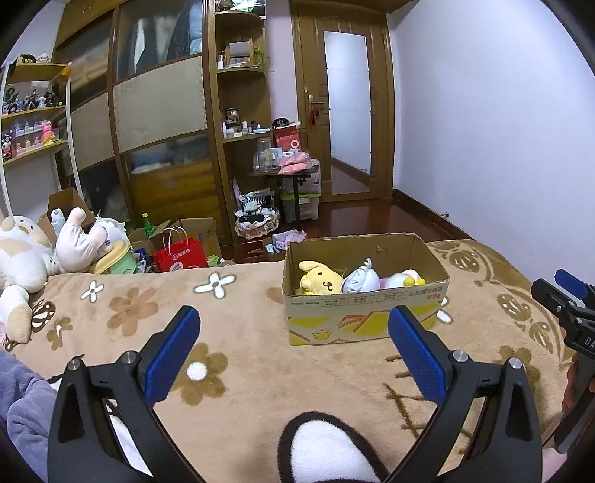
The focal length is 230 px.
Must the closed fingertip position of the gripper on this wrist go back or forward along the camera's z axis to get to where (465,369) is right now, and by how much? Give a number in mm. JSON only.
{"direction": "back", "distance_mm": 77}

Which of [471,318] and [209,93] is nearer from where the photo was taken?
[471,318]

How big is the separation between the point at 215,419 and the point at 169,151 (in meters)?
1.477

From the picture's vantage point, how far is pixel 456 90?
1005mm

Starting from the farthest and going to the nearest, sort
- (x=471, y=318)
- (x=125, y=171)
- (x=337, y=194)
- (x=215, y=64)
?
(x=337, y=194) > (x=125, y=171) > (x=215, y=64) > (x=471, y=318)

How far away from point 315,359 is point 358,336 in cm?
7.4

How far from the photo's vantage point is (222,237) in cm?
147.4

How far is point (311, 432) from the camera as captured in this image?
0.207 meters

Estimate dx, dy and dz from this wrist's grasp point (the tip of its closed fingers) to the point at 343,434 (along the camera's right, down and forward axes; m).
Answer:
(0.060, 0.197, 0.069)

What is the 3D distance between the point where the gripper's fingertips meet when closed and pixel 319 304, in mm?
163

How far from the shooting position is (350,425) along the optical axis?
21.0 centimetres

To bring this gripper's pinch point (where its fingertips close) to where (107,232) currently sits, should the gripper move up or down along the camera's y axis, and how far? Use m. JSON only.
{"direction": "up", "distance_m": 0.074}

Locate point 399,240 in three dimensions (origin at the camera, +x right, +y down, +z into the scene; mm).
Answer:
(197, -5, 398)

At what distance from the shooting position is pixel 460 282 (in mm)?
396

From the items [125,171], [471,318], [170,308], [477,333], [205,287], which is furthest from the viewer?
[125,171]

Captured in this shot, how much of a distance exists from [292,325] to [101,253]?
32.58 inches

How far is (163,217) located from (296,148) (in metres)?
1.114

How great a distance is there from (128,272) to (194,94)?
3.307ft

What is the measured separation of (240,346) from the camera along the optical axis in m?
0.337

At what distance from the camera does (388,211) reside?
1.940m

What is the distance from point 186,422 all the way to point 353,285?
0.985 ft

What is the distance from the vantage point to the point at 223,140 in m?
1.180

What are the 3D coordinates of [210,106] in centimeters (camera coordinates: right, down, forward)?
(-47.2, -76.6, 106.3)

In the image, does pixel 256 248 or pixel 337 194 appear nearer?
pixel 256 248

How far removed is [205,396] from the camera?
0.254m

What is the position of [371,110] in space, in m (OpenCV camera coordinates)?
(0.700, -1.198, 1.754)

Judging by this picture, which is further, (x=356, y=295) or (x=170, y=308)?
(x=170, y=308)
